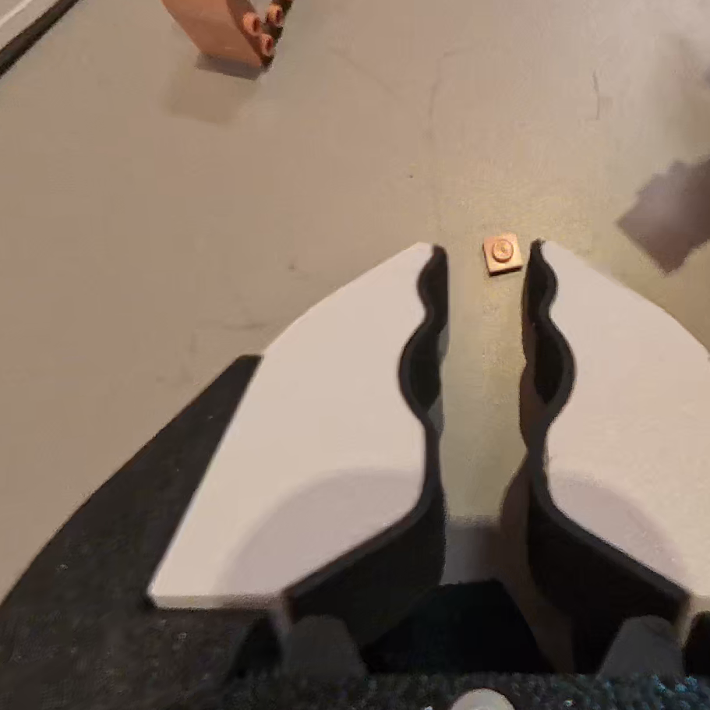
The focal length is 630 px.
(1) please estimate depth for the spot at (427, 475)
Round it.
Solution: 8 cm.
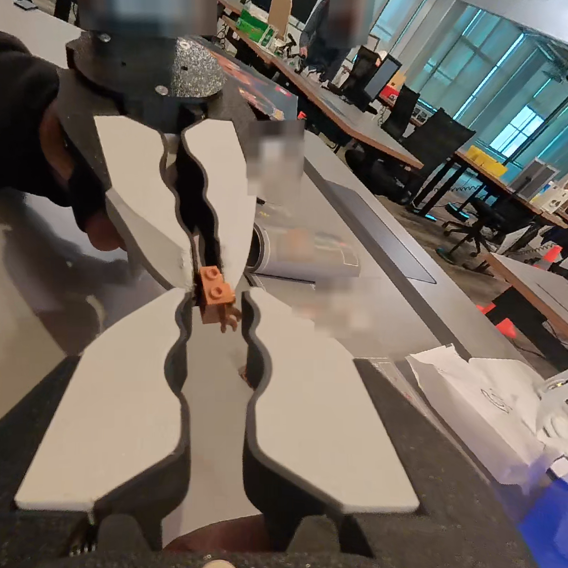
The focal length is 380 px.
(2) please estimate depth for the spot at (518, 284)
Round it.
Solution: 165 cm.
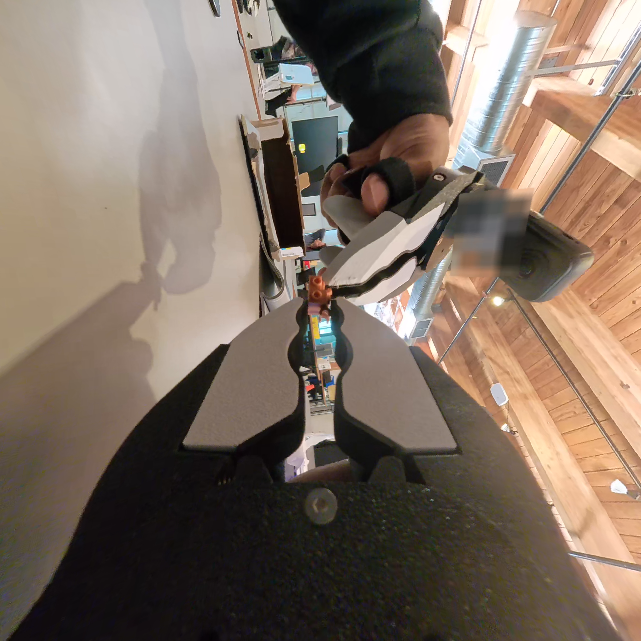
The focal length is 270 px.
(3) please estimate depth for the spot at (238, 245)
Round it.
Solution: 33 cm.
